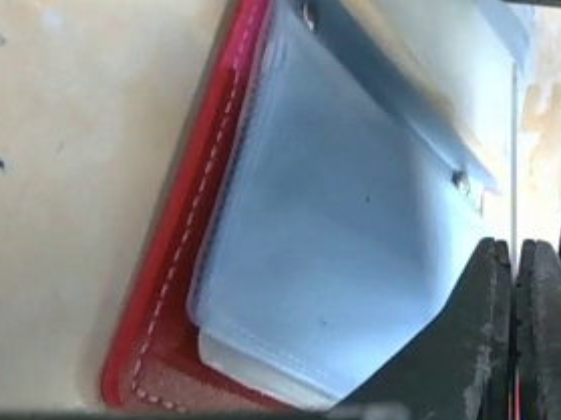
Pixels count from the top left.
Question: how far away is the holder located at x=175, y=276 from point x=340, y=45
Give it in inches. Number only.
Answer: 2.4

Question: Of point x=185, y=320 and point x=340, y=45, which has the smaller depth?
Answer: point x=185, y=320

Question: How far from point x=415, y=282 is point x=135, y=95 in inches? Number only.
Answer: 3.1

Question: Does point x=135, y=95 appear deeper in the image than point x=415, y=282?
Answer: Nope.

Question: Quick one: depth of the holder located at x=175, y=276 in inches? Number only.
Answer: 5.7

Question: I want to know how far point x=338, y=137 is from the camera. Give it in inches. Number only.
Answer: 6.8

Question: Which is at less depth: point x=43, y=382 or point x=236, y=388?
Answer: point x=43, y=382

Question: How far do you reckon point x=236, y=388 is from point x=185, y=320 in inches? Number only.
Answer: 0.6

